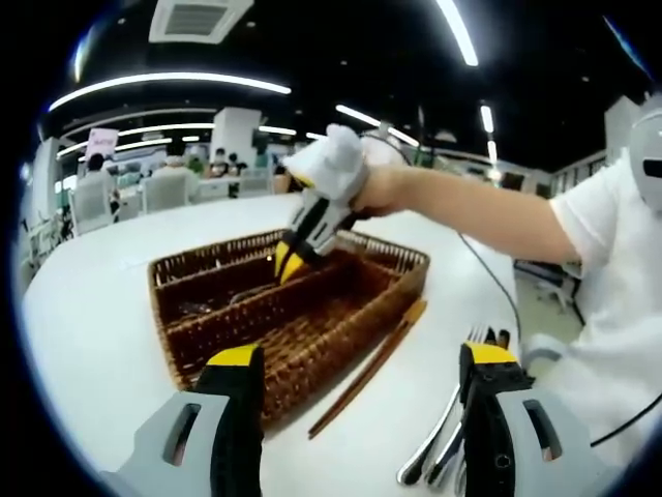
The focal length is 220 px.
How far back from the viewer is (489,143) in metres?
3.414

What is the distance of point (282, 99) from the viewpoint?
134.10 inches

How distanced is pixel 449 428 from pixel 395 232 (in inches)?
21.34

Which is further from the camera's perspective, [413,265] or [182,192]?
[182,192]

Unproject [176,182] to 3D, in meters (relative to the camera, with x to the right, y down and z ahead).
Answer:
(-1.290, -0.531, 1.156)

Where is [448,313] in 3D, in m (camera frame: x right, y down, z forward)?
(0.133, 0.080, 0.273)

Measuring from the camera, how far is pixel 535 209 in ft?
0.684

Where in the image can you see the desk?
(93, 311)

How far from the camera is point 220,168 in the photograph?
8.641ft

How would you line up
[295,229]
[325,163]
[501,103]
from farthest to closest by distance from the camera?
[501,103] > [295,229] > [325,163]

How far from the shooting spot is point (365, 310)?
184mm

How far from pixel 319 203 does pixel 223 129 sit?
4160 millimetres

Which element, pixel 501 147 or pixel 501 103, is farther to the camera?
pixel 501 147

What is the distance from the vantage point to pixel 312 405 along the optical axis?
139mm

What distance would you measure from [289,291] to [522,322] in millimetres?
1928

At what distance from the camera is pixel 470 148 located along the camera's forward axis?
145.42 inches

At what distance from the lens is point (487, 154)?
11.718ft

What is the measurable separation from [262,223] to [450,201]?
1.655 ft
